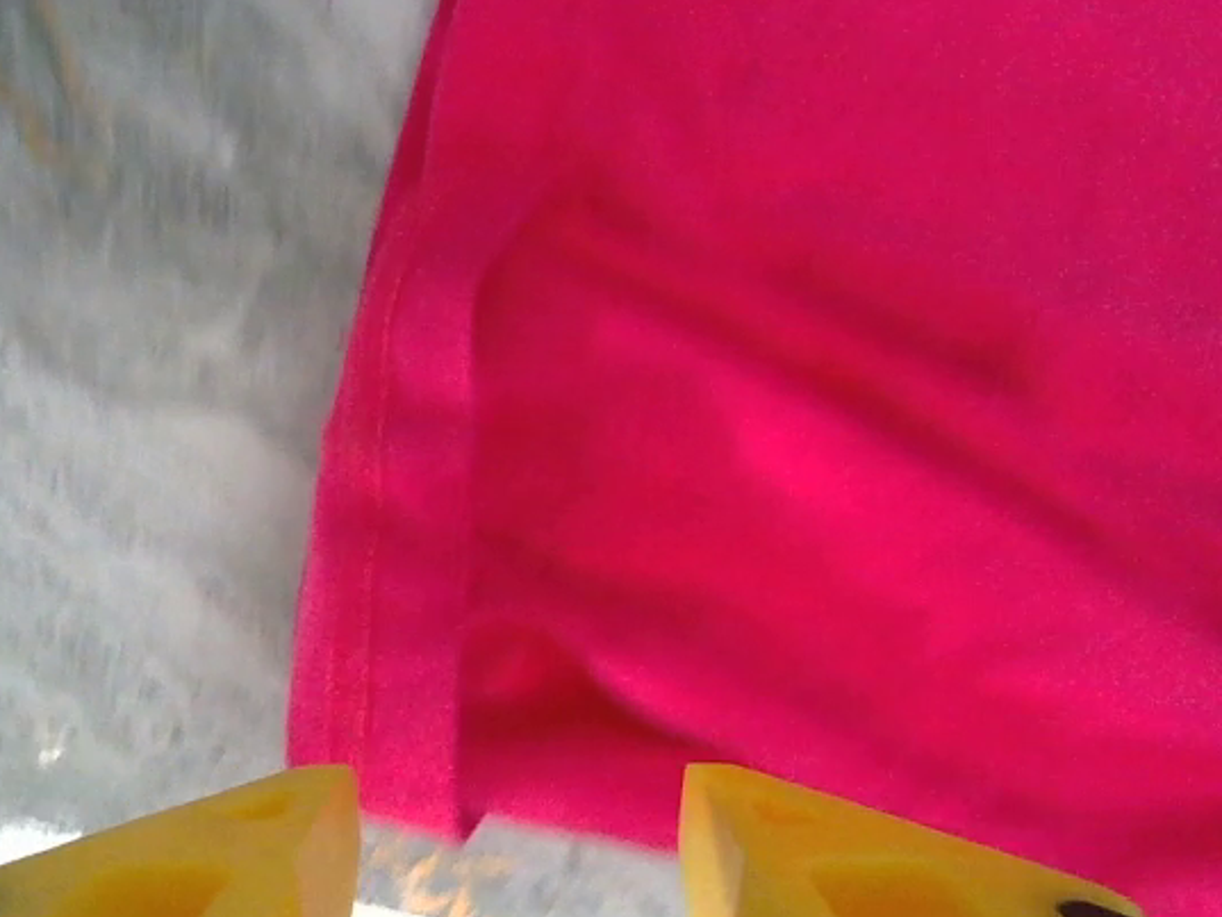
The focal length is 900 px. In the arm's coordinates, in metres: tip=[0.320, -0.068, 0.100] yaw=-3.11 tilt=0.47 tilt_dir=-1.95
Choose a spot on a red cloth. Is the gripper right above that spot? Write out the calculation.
Red cloth: pixel (774, 433)
Where the gripper would land: (438, 666)
Offset right in the image ≈ 0.067 m
Offset up in the image ≈ 0.043 m
Image right, in the arm's axes = (cos(yaw), sin(yaw)) = (cos(-3.11), sin(-3.11)) = (-1.000, -0.032)
Image up, in the arm's axes = (-sin(yaw), cos(yaw)) = (0.032, -1.000)
Move = offset right × image right + offset up × image up = 0.067 × (-1.000, -0.032) + 0.043 × (0.032, -1.000) = (-0.066, -0.045) m
New position = tip + move = (0.320, -0.068) + (-0.066, -0.045) = (0.254, -0.113) m
Distance to move = √((-0.066)² + (-0.045)²) = 0.080 m
Lined up (within 0.02 m)? 0.080 ≥ 0.02, so no
